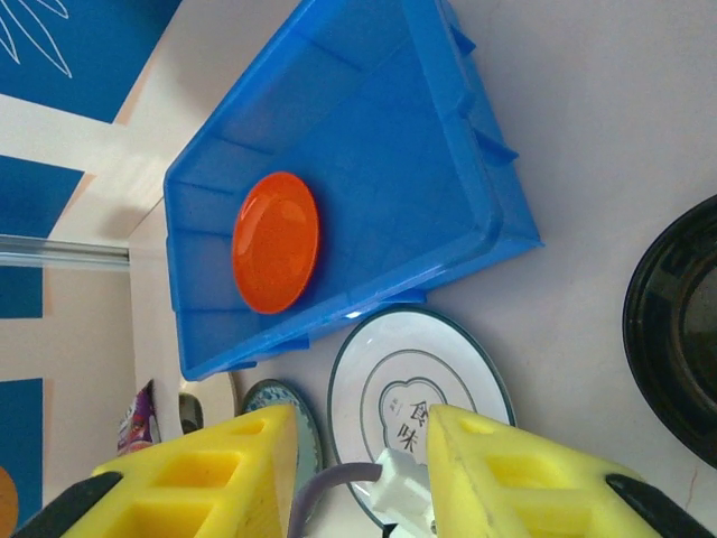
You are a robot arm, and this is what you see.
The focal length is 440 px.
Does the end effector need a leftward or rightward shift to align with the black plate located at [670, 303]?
right
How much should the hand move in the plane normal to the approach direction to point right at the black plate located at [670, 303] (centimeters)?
16.5 right / 4.8 down
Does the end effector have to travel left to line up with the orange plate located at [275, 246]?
Yes
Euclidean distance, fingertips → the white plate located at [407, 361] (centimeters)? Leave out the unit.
27.1
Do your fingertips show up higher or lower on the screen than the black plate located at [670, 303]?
Lower
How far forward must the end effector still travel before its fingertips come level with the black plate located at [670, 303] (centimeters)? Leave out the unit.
13.2
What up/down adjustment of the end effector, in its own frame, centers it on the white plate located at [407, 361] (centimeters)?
15.6 down
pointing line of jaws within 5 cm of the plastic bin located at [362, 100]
Yes
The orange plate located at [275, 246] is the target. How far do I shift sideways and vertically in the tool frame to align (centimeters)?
9.4 left / 12.3 down
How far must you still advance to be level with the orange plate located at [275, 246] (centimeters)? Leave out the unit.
37.4
